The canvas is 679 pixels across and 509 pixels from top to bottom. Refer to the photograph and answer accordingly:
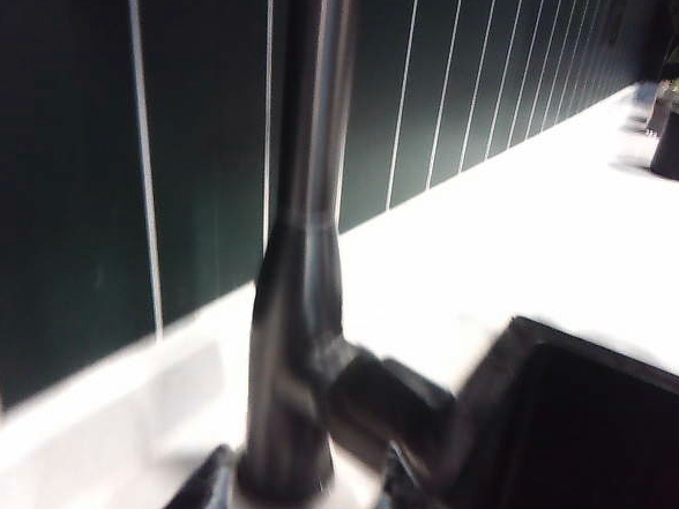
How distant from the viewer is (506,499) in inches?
17.55

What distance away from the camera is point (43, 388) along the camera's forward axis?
22.4 centimetres

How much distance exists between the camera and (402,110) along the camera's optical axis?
41.0 centimetres

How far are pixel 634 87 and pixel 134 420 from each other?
1606mm

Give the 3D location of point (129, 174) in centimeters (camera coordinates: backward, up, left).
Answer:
(-22.5, 3.4, 8.8)

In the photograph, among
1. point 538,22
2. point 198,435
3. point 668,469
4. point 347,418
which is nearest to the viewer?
point 347,418

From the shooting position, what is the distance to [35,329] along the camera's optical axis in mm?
213

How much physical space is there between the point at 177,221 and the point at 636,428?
1.135 feet

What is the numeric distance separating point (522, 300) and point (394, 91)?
0.687 feet

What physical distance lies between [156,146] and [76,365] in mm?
102

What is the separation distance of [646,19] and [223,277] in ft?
4.48

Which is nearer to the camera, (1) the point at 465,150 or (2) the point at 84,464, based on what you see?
(2) the point at 84,464

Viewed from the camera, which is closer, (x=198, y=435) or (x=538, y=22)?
(x=198, y=435)

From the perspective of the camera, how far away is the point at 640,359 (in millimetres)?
385

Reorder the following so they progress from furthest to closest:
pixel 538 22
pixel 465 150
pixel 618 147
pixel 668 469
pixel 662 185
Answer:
pixel 618 147
pixel 662 185
pixel 538 22
pixel 465 150
pixel 668 469

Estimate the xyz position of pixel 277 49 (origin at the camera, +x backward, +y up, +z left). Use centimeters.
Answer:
(-27.5, 10.7, 3.2)

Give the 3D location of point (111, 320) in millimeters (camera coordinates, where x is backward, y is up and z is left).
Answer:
(-242, -30, 103)

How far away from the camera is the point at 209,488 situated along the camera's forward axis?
0.08 meters

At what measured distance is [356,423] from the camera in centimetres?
19.6

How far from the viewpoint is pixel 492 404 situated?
0.32 metres

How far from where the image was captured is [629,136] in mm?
1093

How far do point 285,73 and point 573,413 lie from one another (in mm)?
343

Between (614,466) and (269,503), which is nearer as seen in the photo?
(269,503)
